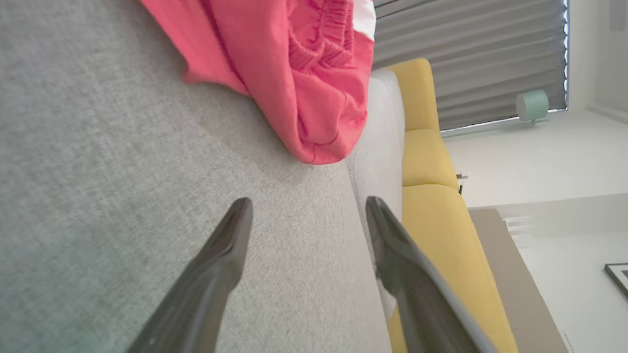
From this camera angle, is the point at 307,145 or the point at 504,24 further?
the point at 504,24

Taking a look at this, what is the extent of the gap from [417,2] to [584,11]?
1.64 meters

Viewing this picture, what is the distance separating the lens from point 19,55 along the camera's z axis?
79 millimetres

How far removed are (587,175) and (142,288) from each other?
262.8 cm

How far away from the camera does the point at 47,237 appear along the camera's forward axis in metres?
0.08

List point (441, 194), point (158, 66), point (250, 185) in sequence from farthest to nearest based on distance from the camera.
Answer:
point (441, 194) > point (250, 185) > point (158, 66)

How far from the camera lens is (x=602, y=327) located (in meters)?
1.23

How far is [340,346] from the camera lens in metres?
0.26

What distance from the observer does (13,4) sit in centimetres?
7.8

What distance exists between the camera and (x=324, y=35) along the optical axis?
180mm

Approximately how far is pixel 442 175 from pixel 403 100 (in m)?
1.24

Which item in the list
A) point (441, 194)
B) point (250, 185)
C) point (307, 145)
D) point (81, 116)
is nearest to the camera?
point (81, 116)

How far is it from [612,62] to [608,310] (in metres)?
2.74

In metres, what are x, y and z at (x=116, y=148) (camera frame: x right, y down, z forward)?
(-0.073, -0.011, 0.102)

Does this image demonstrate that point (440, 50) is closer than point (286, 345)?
No

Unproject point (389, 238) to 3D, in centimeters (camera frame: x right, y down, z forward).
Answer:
(2.2, 1.9, 8.5)

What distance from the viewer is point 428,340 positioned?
60mm

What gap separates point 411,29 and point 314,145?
3656mm

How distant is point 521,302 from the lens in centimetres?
118.9

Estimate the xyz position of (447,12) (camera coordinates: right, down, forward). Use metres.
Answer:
(1.458, -1.797, 3.112)

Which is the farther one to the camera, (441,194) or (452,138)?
(452,138)

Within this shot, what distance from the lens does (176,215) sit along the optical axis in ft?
0.39

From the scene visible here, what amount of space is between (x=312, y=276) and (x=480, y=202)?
207.0 cm
